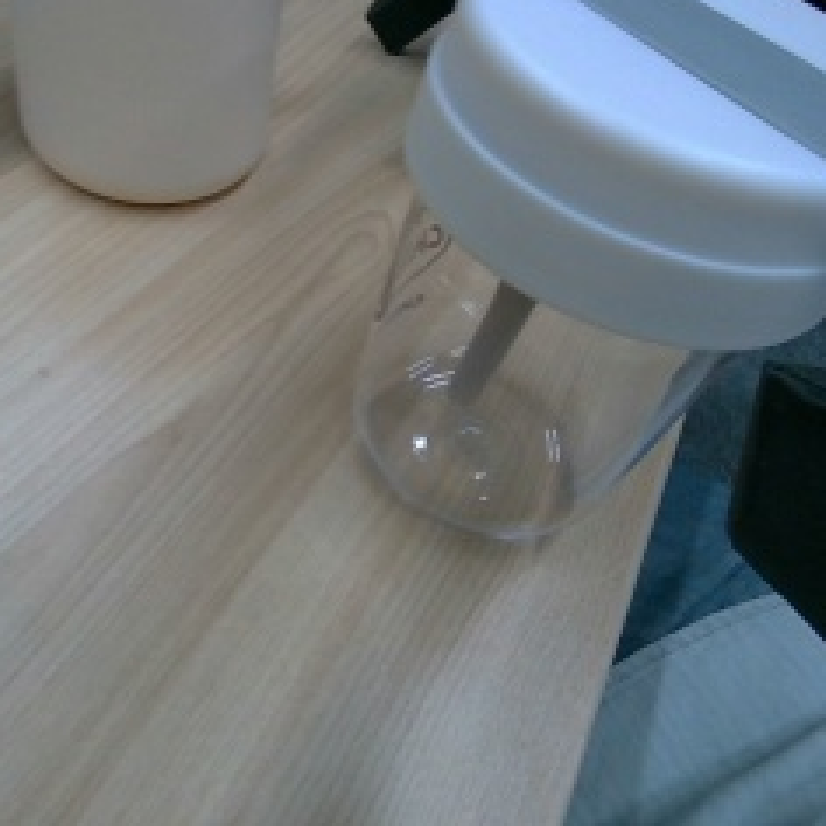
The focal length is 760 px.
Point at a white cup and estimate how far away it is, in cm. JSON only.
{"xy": [145, 61], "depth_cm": 21.4}
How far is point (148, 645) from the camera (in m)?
0.16
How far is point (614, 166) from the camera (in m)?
0.11
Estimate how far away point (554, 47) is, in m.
0.12
